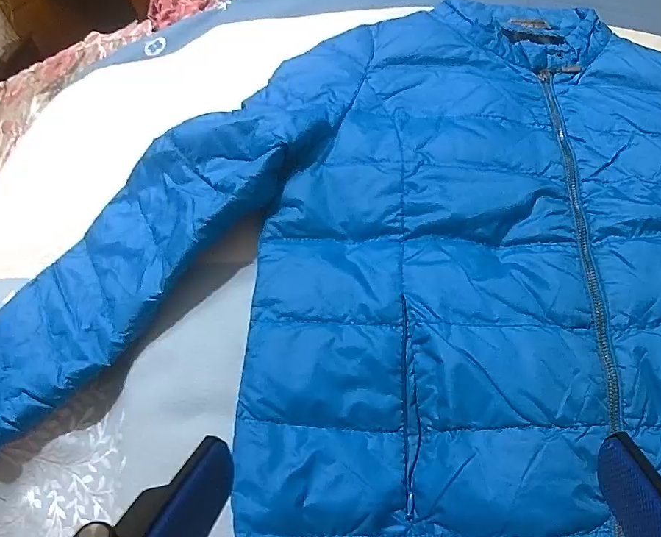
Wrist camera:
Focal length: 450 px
> Range to the point at column 217, row 356? No need to be exact. Say it as you would aloud.
twelve inches
> Give the pixel coordinates of the bed. If something is missing from the image, reply skip.
column 136, row 396
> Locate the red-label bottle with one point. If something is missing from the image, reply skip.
skip
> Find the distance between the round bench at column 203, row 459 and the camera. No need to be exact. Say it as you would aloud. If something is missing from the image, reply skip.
skip
> What's the spatial distance between the point at column 563, row 11 and the point at column 481, row 446? No need to be exact. Say it as you would aloud.
nineteen inches
